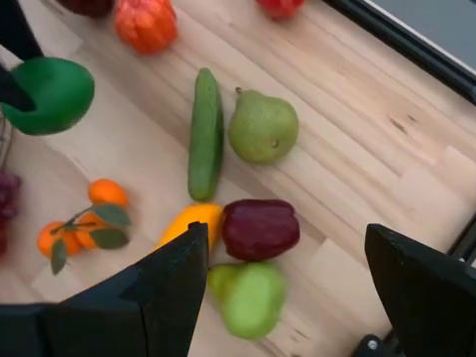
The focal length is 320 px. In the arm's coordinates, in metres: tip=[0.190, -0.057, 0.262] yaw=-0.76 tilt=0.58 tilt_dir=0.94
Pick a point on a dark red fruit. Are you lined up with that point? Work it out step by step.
Dark red fruit: at (259, 230)
Where the gripper would land: (288, 246)
Gap right in the image ≈ -0.030 m
Gap up in the image ≈ 0.016 m
Image right, in the arm's axes = (cos(yaw), sin(yaw)) = (cos(-0.76), sin(-0.76)) = (0.725, -0.689)
Image up, in the arm's axes = (-sin(yaw), cos(yaw)) = (0.689, 0.725)
Move = gap right × image right + gap up × image up = -0.030 × (0.725, -0.689) + 0.016 × (0.689, 0.725) = (-0.011, 0.032) m
New position = tip + move = (0.190, -0.057) + (-0.011, 0.032) = (0.179, -0.025) m
Distance to move = √((-0.011)² + 0.032²) = 0.034 m
Lined up (within 0.02 m)? 0.034 ≥ 0.02, so no
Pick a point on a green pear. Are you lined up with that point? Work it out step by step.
Green pear: at (263, 126)
Where the gripper would land: (288, 246)
Gap right in the image ≈ -0.026 m
Gap up in the image ≈ 0.123 m
Image right, in the arm's axes = (cos(yaw), sin(yaw)) = (cos(-0.76), sin(-0.76)) = (0.725, -0.689)
Image up, in the arm's axes = (-sin(yaw), cos(yaw)) = (0.689, 0.725)
Move = gap right × image right + gap up × image up = -0.026 × (0.725, -0.689) + 0.123 × (0.689, 0.725) = (0.066, 0.107) m
New position = tip + move = (0.190, -0.057) + (0.066, 0.107) = (0.256, 0.050) m
Distance to move = √(0.066² + 0.107²) = 0.126 m
Lined up (within 0.02 m)? 0.126 ≥ 0.02, so no
